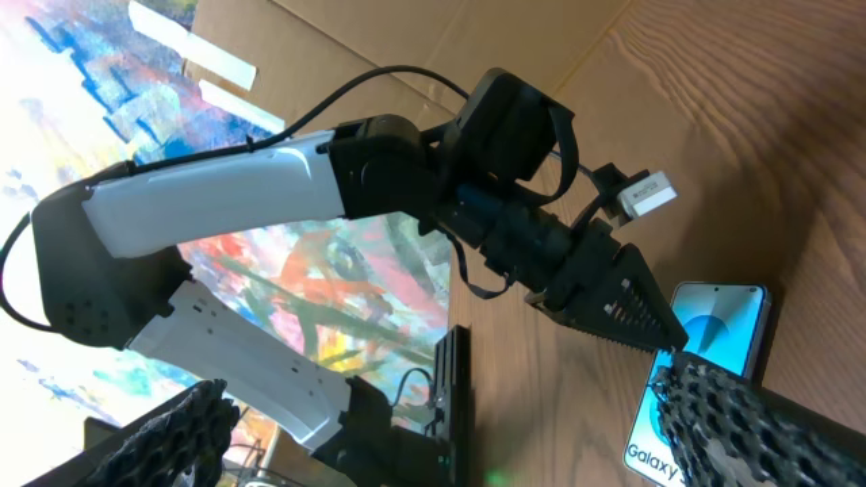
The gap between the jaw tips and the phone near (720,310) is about 11 inches.
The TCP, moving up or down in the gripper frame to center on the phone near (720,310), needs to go 4 inches down.
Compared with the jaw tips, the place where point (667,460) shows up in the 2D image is lower.
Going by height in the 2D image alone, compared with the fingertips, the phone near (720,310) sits higher.
